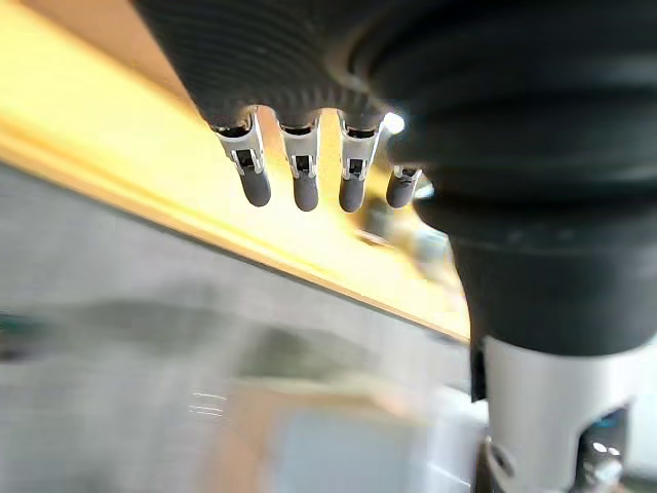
Q1. Distance of the spot at pixel (69, 220) relative to the spot at pixel (292, 34)? (Unit: cm) Just the number.
A1. 54.4

Q2. Could you work out the distance between the spot at pixel (554, 280) and the spot at pixel (118, 463)? (Unit: cm) Just the number.
A2. 61.7

Q3. What's the camera depth reading for the spot at pixel (118, 463)? (Unit: cm) Just the number.
A3. 45.3

Q4. Please give distance of the spot at pixel (79, 423) from the spot at pixel (226, 126). (Unit: cm) Just the number.
A4. 52.5

Q5. What's the camera depth reading for the spot at pixel (281, 317)? (Unit: cm) Just the number.
A5. 69.3

Q6. Tell me how far into the scene the spot at pixel (292, 34) sits, measured from the camera. (Unit: cm) Just the number.
A6. 6.1

